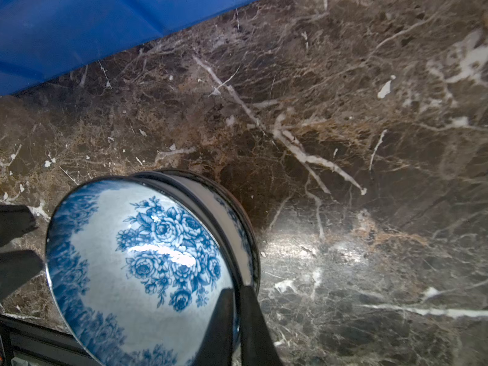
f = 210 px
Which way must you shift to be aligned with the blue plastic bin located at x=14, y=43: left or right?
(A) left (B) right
(A) left

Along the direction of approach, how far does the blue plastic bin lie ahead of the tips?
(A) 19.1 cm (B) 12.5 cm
(B) 12.5 cm

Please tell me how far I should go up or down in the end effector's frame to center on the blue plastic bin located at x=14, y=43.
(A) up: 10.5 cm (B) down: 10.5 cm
(A) up: 10.5 cm

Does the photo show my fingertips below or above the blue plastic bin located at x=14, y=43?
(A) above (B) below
(B) below

